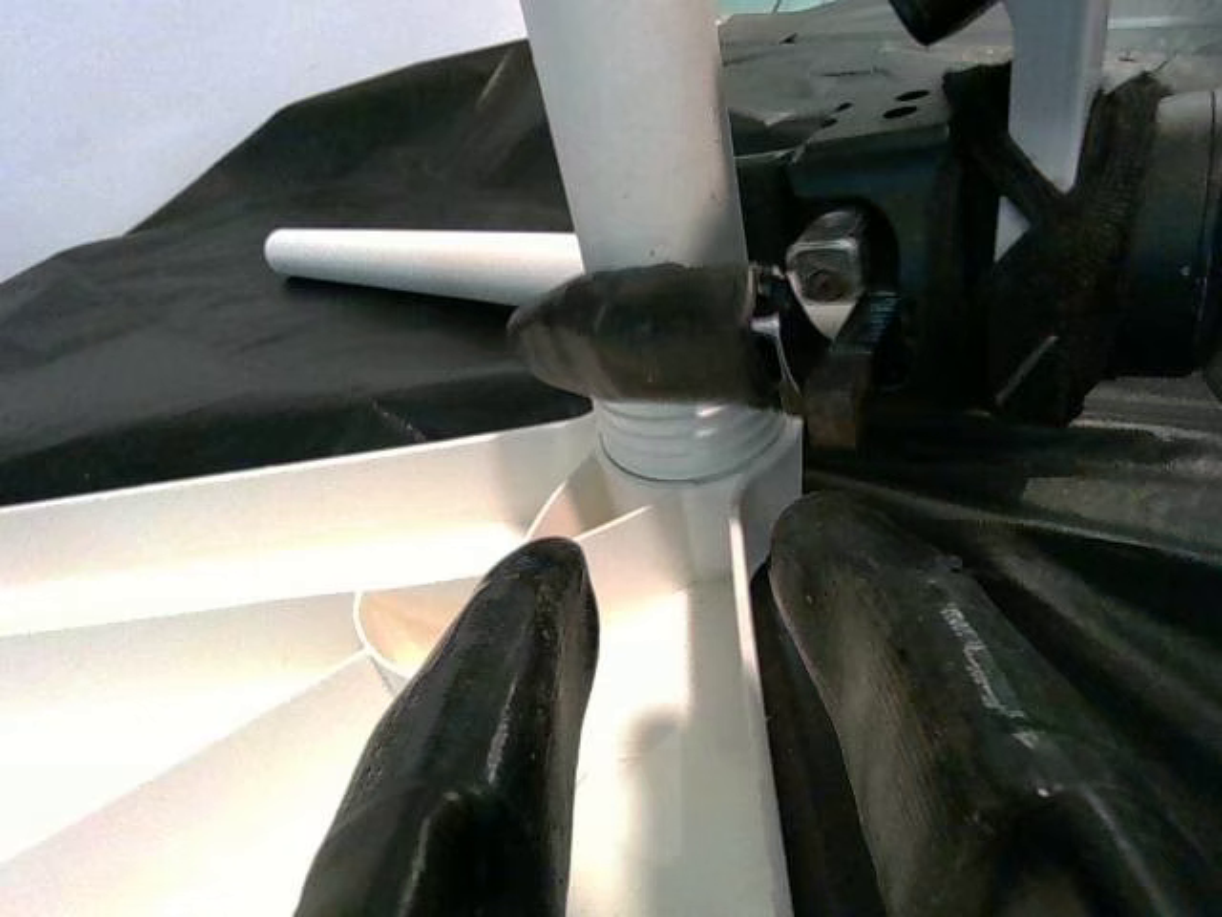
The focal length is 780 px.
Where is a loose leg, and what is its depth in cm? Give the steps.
Position in the image: (422, 264)
Edges: (423, 293), (424, 230)
Span in pixels = √((424 - 423)² + (293 - 230)²) = 63 px
Real span ≈ 2.9 cm
Depth = focal length × real span / span in pixels = 780 × 2.9 / 63 = 35.9 cm
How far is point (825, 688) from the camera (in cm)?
8.7
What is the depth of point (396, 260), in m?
0.36
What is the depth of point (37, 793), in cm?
18.0
